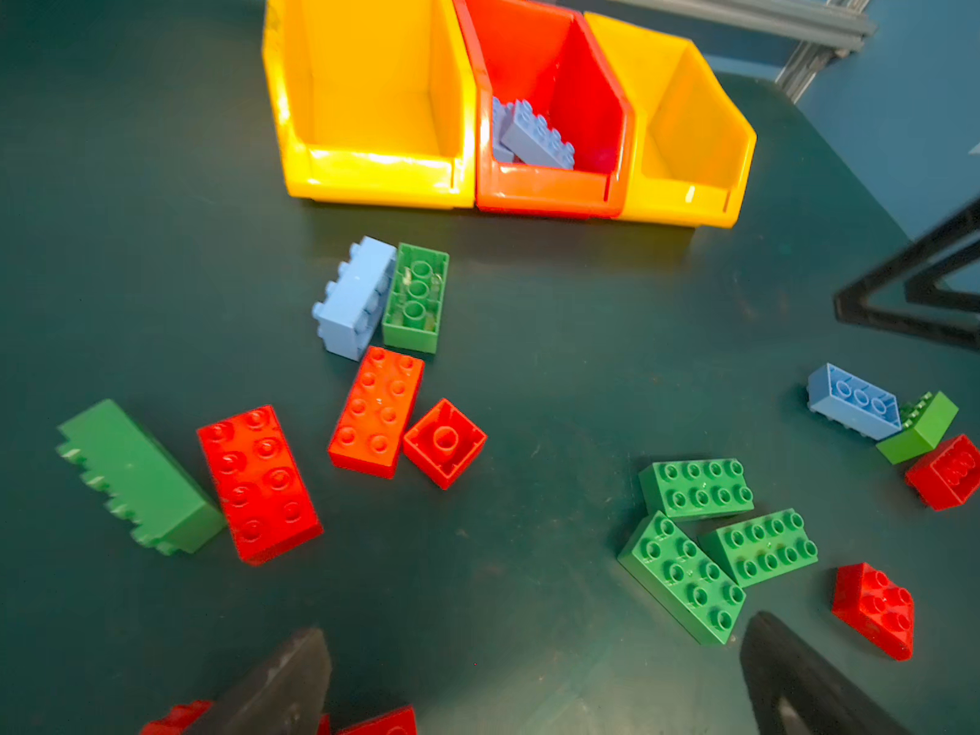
Q1. From the camera's view, which of right or left makes the statement 'the green brick at 129,465 lies to the ___ of the light blue lego at 350,312' true?
A1. Left.

Q2. Which side of the gripper, left or right, faces toward the light blue lego at 350,312 in the camera image?
A2. Left.

